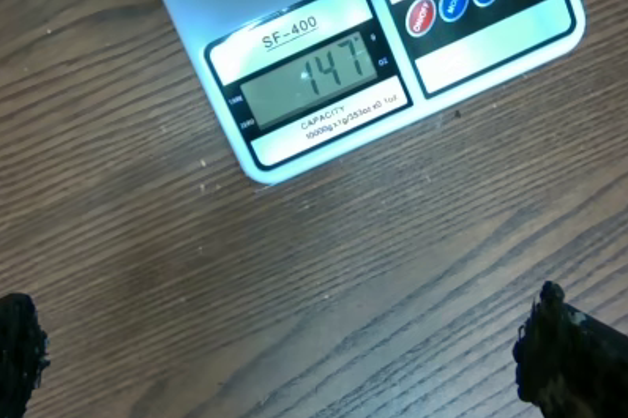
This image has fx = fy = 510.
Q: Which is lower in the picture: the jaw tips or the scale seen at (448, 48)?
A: The jaw tips.
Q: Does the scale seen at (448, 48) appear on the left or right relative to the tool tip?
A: Right.
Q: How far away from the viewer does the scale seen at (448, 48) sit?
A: 20.6 cm.
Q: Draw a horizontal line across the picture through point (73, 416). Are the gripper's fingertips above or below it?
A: Above.
